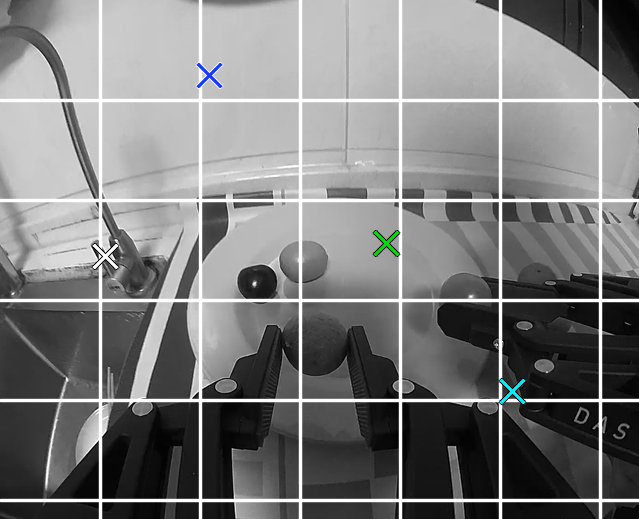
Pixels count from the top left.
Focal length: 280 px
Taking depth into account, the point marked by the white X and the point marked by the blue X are 184 mm apart.
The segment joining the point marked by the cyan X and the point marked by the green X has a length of 159 mm.
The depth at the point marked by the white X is 181 mm.
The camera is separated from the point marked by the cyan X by 141 mm.
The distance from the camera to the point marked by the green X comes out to 241 mm.
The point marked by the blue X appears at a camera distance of 205 mm.
